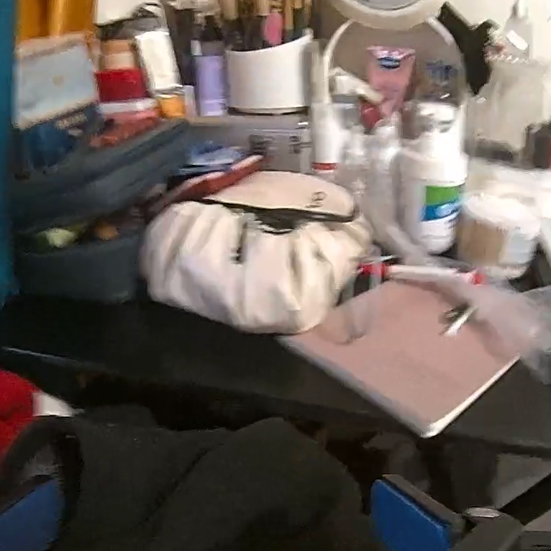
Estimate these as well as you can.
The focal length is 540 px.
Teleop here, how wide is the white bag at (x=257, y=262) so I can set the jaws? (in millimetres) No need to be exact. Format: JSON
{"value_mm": 262}
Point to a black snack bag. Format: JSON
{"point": null}
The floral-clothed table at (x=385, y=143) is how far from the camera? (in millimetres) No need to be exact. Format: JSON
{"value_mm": null}
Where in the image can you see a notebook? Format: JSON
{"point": [415, 356]}
